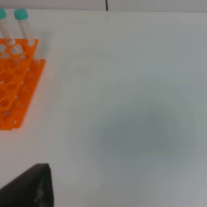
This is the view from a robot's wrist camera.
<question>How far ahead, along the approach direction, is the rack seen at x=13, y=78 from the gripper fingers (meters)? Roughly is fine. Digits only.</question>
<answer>0.33</answer>
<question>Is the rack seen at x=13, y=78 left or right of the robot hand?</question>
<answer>left</answer>
